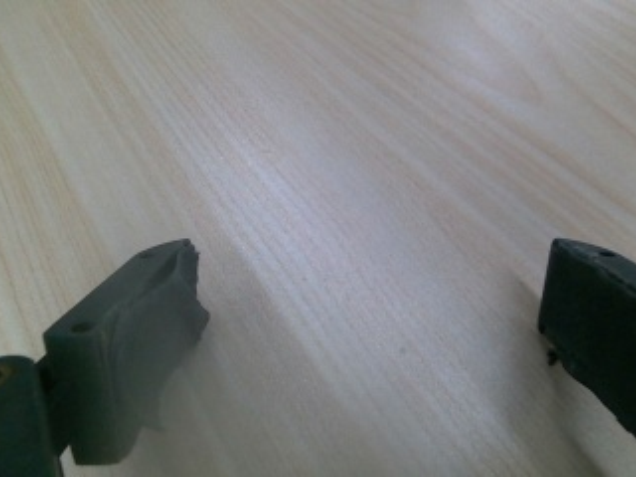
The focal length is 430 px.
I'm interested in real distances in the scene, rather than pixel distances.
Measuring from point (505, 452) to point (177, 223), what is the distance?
0.097 metres

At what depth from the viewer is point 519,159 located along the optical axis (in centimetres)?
12.6

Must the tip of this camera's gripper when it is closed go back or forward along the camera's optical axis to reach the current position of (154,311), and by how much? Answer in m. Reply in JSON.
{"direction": "back", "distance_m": 0.042}

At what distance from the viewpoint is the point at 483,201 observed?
120mm

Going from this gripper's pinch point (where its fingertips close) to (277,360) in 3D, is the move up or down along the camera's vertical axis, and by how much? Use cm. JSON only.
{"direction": "down", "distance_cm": 2.2}

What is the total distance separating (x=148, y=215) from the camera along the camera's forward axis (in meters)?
0.121

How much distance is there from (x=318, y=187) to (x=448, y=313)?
49 mm

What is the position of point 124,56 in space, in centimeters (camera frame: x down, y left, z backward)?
(-6.4, 6.8, -15.2)

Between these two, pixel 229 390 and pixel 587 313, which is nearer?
pixel 587 313

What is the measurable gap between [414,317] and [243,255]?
0.152 ft

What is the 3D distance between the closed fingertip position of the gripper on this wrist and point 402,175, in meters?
0.030

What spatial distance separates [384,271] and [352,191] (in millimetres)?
26

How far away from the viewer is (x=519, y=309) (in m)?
0.105

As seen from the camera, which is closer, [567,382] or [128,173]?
[567,382]

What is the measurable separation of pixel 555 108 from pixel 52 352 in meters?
0.148

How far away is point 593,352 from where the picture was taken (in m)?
0.076

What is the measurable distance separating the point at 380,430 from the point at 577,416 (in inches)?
1.72

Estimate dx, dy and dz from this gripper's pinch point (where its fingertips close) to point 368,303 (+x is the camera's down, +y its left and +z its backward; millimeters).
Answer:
(10, 0, 5)

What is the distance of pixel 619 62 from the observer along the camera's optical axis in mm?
145

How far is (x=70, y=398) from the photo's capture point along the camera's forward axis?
59 millimetres

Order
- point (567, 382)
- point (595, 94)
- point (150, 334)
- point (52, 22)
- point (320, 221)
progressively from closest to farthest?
point (150, 334)
point (567, 382)
point (320, 221)
point (595, 94)
point (52, 22)

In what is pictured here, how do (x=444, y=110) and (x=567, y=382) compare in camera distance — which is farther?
(x=444, y=110)

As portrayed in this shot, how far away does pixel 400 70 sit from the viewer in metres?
0.146

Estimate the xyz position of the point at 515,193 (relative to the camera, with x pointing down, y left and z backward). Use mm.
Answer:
(-13, -56, -121)

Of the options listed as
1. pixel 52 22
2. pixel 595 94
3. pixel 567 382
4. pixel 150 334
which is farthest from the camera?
pixel 52 22

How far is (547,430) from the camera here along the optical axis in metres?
0.092

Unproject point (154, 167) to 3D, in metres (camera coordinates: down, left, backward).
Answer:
(-0.021, 0.048, -0.129)
